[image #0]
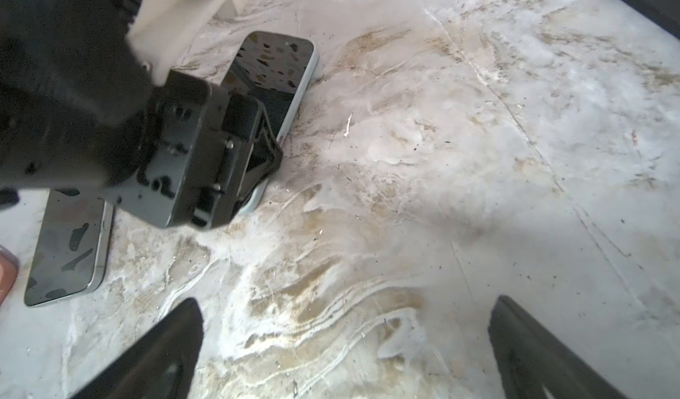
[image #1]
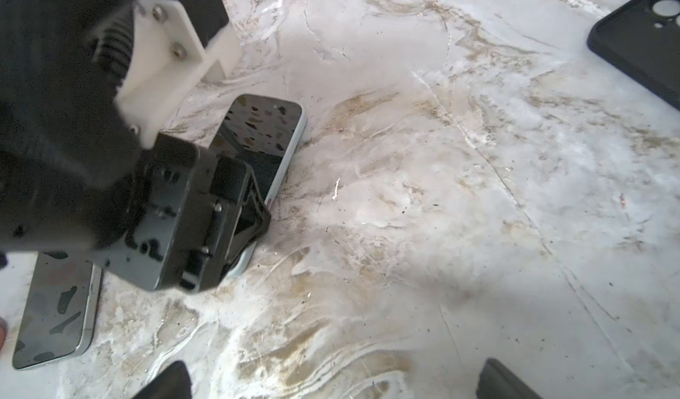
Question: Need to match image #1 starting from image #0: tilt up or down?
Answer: up

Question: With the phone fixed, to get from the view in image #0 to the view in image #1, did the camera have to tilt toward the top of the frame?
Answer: yes

